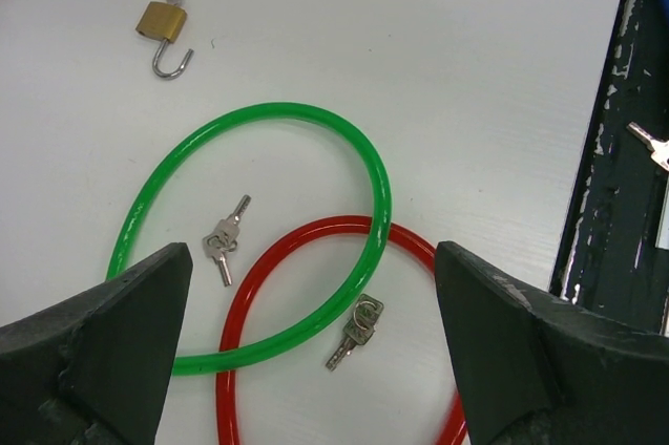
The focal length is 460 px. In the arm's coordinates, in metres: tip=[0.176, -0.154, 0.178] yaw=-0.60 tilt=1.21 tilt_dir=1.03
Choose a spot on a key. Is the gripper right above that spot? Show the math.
Key: pixel (668, 153)
Where the gripper would land: (355, 298)
Gap right in the picture ~ 0.217 m
Gap up in the picture ~ 0.092 m
Picture right, in the arm's axes = (cos(yaw), sin(yaw)) = (cos(-0.60), sin(-0.60)) = (0.825, -0.565)
Picture up, in the arm's axes = (-sin(yaw), cos(yaw)) = (0.565, 0.825)
Move = gap right * picture right + gap up * picture up = 0.217 * (0.825, -0.565) + 0.092 * (0.565, 0.825) = (0.231, -0.047) m
Goal = tip + move = (0.176, -0.154) + (0.231, -0.047) = (0.407, -0.201) m
Length of the move = sqrt(0.231**2 + (-0.047)**2) = 0.236 m
Lined up (within 0.02 m)? 0.236 >= 0.02, so no
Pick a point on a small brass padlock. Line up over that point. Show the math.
Small brass padlock: pixel (164, 19)
Where the gripper would land: (355, 298)
Gap right in the picture ~ -0.160 m
Gap up in the picture ~ 0.247 m
Picture right, in the arm's axes = (cos(yaw), sin(yaw)) = (cos(-0.60), sin(-0.60)) = (0.825, -0.565)
Picture up, in the arm's axes = (-sin(yaw), cos(yaw)) = (0.565, 0.825)
Move = gap right * picture right + gap up * picture up = -0.160 * (0.825, -0.565) + 0.247 * (0.565, 0.825) = (0.008, 0.294) m
Goal = tip + move = (0.176, -0.154) + (0.008, 0.294) = (0.184, 0.140) m
Length of the move = sqrt(0.008**2 + 0.294**2) = 0.294 m
Lined up to begin with (within 0.02 m)? 0.294 >= 0.02, so no
